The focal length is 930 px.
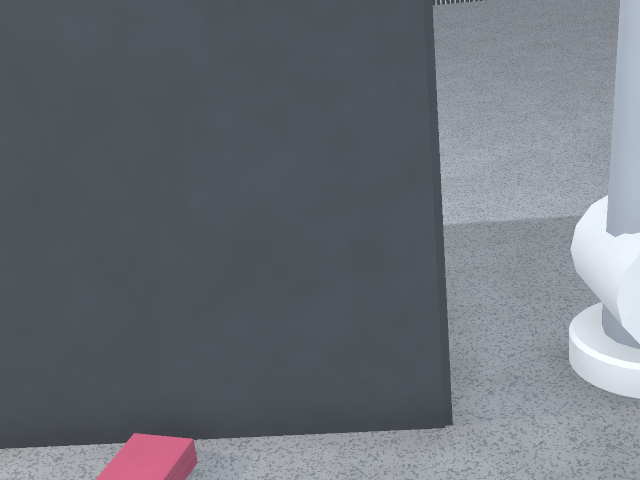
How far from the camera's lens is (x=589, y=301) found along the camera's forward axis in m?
0.964

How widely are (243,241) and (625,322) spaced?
31.7cm

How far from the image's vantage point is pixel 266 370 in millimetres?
761

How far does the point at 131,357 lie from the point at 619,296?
1.309ft

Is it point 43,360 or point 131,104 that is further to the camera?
point 43,360

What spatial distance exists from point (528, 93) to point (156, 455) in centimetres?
131.2

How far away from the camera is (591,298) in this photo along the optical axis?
970 millimetres

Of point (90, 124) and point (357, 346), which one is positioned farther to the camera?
point (357, 346)

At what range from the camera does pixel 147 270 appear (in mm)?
734

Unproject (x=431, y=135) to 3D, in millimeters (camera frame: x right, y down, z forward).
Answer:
(82, -77, 684)

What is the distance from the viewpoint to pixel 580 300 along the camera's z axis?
3.174 ft

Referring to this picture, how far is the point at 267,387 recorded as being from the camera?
0.767 m

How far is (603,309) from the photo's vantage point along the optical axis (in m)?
0.826

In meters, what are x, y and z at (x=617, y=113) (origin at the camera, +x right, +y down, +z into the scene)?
(0.240, -0.102, 0.751)

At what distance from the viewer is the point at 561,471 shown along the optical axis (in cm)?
70.3

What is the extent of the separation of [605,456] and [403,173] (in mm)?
268

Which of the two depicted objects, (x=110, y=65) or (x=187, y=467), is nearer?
(x=110, y=65)

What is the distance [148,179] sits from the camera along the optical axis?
2.317ft

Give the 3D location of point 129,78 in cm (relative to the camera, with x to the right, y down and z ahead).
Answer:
(-13.9, -11.8, 67.8)

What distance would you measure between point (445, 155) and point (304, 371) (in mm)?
804

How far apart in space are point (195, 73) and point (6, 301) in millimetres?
248
